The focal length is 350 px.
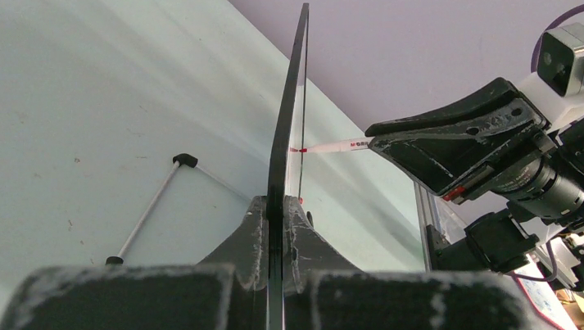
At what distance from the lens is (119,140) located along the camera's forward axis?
1.031ft

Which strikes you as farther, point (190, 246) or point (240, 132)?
point (240, 132)

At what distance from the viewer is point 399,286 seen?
0.034 m

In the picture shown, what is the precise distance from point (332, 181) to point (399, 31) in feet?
1.283

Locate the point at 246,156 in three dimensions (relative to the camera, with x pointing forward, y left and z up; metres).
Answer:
(0.437, 0.056, 0.010)

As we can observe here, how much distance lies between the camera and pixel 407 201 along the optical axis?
0.741m

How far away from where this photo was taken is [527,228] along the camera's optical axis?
538 millimetres

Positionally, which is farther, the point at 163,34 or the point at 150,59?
the point at 163,34

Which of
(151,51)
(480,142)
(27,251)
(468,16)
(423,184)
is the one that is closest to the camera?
(27,251)

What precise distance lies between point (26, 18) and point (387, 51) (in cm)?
64.4

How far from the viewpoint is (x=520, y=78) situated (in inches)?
28.85

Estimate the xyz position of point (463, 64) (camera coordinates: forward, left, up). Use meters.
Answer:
(0.744, -0.360, 0.212)

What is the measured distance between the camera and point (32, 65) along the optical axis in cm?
29.8

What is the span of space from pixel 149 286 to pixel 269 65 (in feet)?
2.242

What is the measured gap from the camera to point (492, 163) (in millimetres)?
291

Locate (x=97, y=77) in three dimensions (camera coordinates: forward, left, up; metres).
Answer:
(0.343, 0.195, 0.087)

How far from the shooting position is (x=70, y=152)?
0.895 ft

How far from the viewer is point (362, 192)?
612 millimetres

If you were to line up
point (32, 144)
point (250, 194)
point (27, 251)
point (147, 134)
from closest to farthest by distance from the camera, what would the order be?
point (27, 251)
point (32, 144)
point (147, 134)
point (250, 194)

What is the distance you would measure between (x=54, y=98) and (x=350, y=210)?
15.92 inches

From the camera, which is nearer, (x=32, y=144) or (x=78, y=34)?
(x=32, y=144)

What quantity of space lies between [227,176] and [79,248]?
0.573 feet

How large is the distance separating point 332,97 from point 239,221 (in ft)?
1.786
